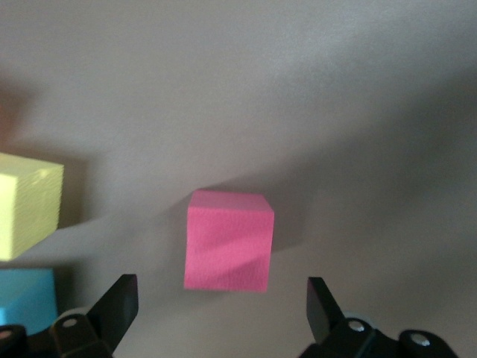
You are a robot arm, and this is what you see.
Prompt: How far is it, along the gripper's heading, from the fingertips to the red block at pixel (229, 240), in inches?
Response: 1.5in

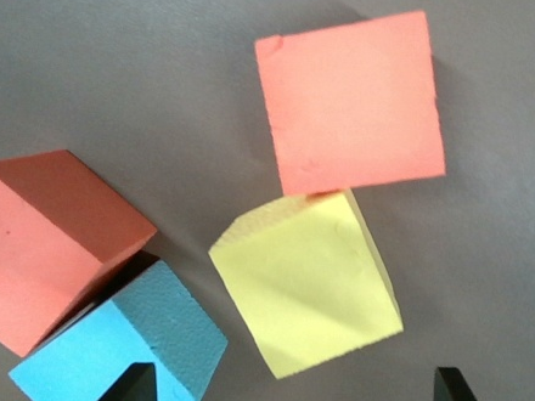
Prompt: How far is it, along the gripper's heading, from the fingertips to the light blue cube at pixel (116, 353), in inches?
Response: 1.4in

